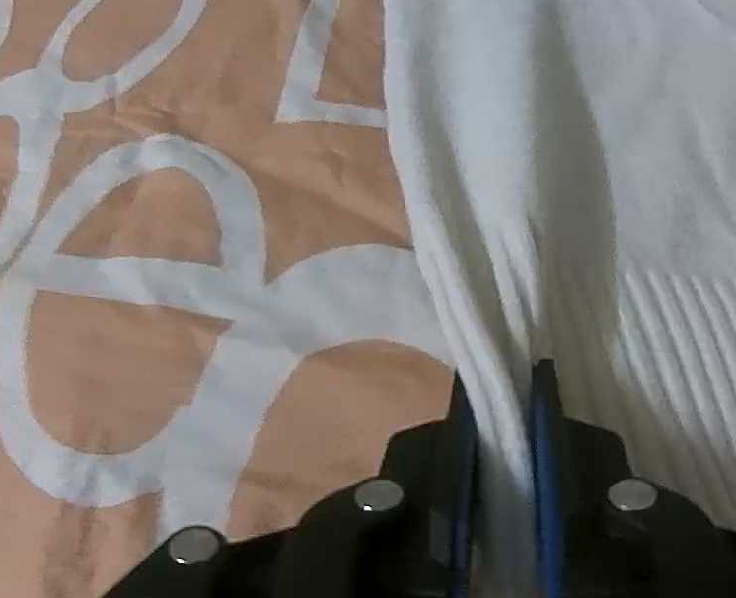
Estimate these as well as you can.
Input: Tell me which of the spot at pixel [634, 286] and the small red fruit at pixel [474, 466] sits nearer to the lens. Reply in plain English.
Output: I can't tell, because I don't see any small red fruit.
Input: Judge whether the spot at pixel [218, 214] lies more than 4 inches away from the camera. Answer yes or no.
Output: Yes
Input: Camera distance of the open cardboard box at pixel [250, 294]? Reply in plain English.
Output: I can't tell, because I don't see any open cardboard box.
